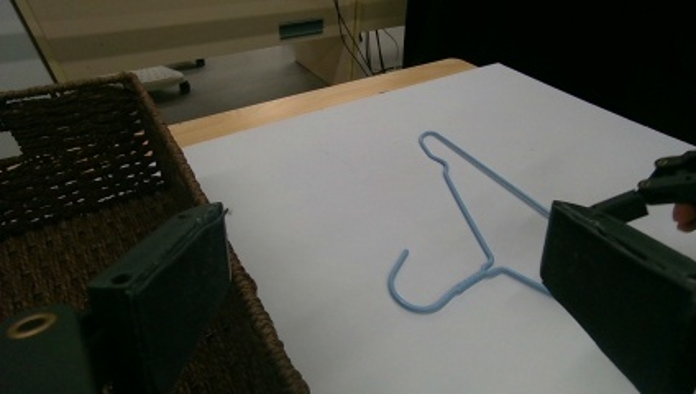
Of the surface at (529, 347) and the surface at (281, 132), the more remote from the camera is the surface at (281, 132).
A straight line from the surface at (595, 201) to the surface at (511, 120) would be 6.8 inches long.
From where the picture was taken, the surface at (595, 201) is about 15.1 inches away.
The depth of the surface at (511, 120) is 20.1 inches.
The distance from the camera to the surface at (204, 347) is 9.5 inches.
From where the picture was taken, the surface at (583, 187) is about 15.8 inches away.
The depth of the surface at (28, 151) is 11.1 inches.
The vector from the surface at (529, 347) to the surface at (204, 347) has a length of 9.1 inches.
